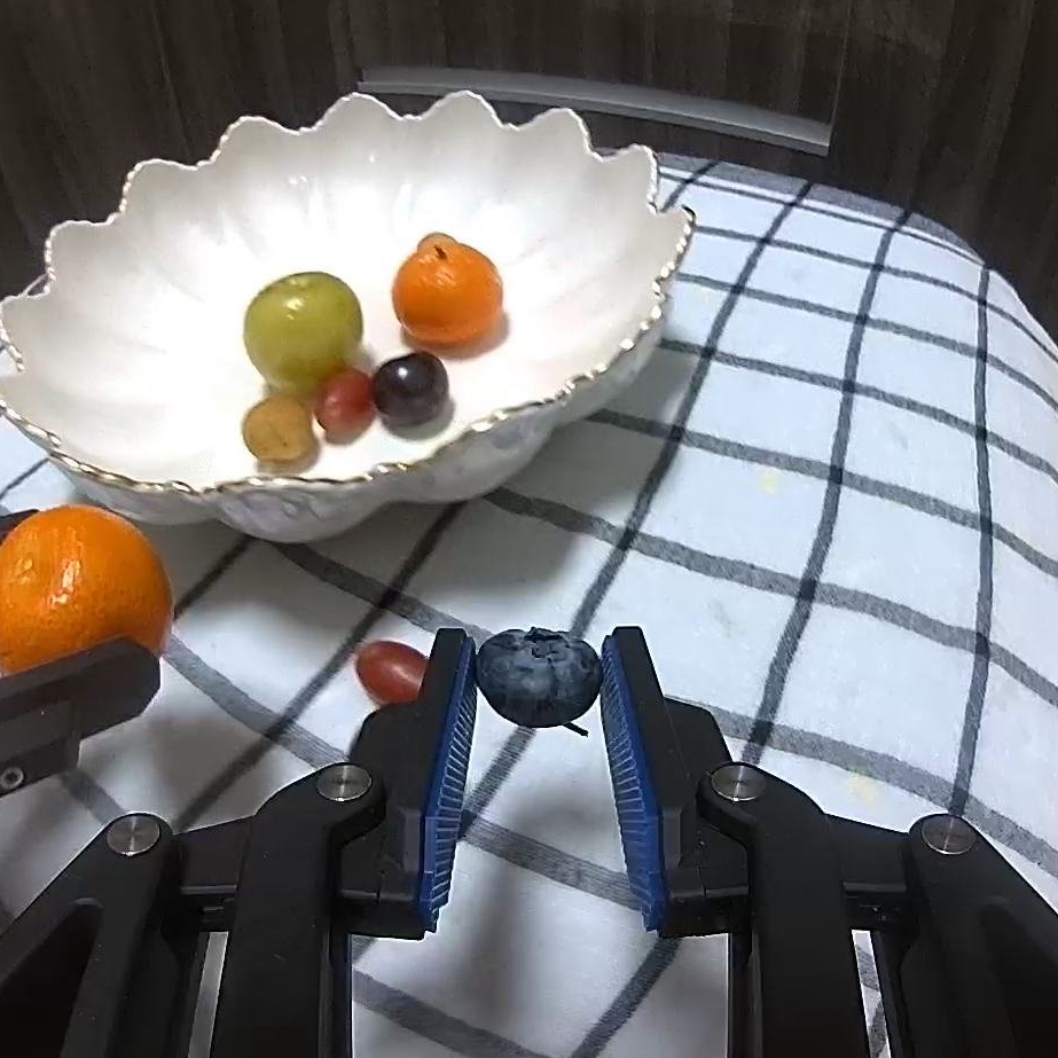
(1) Suppose a half-photo thumbnail must include the green plum. Which half, left or right, should it show? Return JSON.
Solution: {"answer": "left"}
(2) Which of the blueberry or the red grape seen at column 390, row 669 could a straight wire from the camera reach only using the longer length? Return JSON.
Solution: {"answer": "the red grape"}
(3) If a lamp at the camera lit two equally pale objects, which would get more light, the small mandarin seen at column 447, row 294 or the red grape seen at column 390, row 669? Return JSON.
Solution: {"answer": "the red grape"}
(4) With 12 o'clock as straight ahead, which is closer to the direction of the green plum for a viewer at the camera looking where it looks: 9 o'clock or 3 o'clock? Return JSON.
Solution: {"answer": "9 o'clock"}
